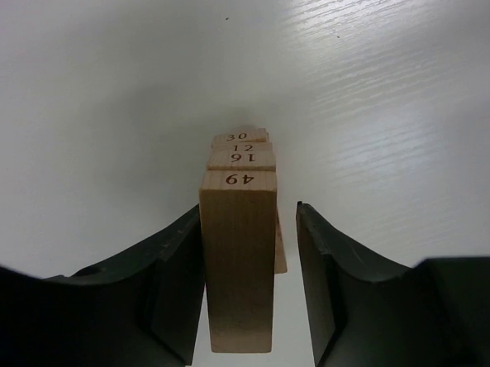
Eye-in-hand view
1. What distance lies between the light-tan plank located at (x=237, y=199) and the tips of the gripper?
4.7 cm.
